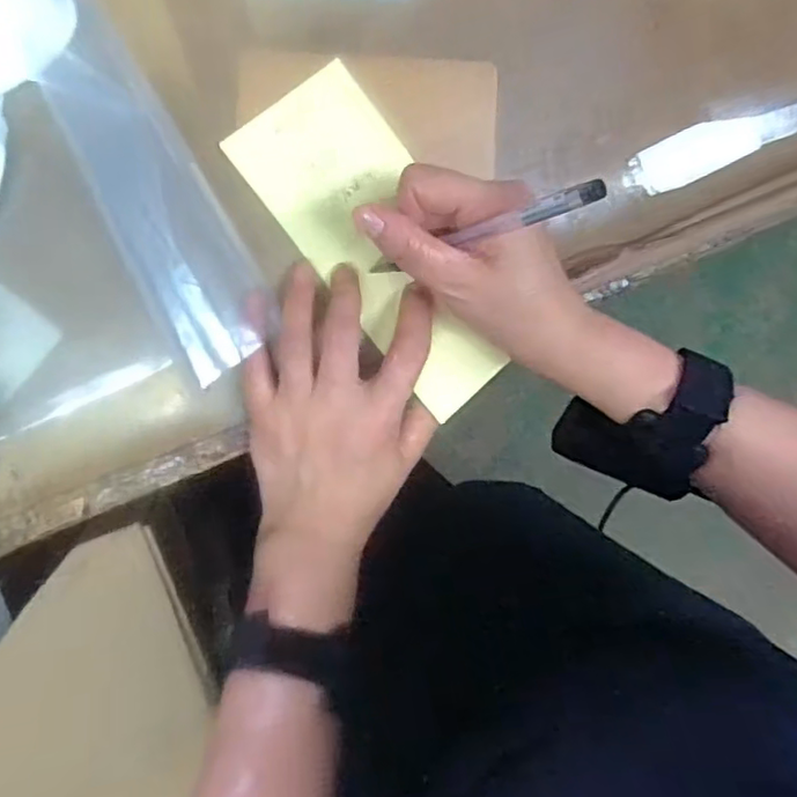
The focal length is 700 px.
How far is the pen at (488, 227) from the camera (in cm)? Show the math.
Edge pixels: (372, 272), (606, 186)
True size parallel to the image plane ≈ 11.6 cm
Size in the image = √((606 − 372)² + (272 − 186)²) = 249 px
Distance = focal length × true size ÷ size in the image = 700 × 11.6 ÷ 249 = 32.6 cm
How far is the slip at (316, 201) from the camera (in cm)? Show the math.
Edge pixels: (277, 100), (493, 378)
True size parallel to the image plane ≈ 19.2 cm
Size in the image = √((493 − 277)² + (378 − 100)²) = 352 px
Distance = focal length × true size ÷ size in the image = 700 × 19.2 ÷ 352 = 38.2 cm
